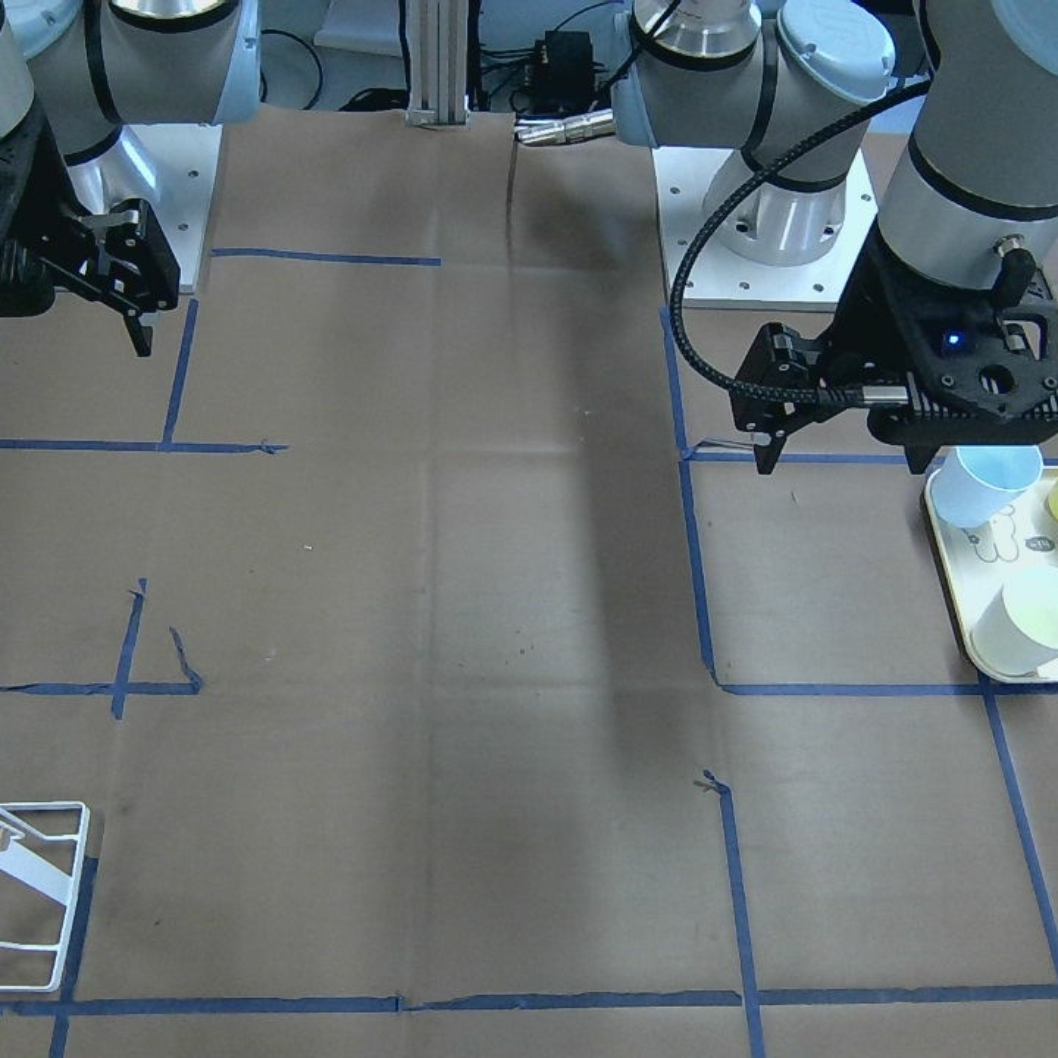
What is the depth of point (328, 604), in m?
0.888
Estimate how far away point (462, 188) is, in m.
1.146
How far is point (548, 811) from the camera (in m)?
0.803
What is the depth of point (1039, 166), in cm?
39.5
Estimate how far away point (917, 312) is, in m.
0.449
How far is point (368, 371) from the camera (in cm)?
100.8
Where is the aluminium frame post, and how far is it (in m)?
(437, 28), 1.090 m
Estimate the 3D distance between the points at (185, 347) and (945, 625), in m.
0.768
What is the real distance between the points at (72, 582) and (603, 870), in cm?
51.0
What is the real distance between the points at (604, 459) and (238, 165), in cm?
55.2
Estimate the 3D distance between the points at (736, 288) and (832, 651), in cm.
41.1
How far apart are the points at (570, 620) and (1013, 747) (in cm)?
38.2
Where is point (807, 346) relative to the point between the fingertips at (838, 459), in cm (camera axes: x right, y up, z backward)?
-4.4, 5.1, 8.8
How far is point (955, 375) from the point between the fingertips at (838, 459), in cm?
18.2
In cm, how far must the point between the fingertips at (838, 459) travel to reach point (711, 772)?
32.1
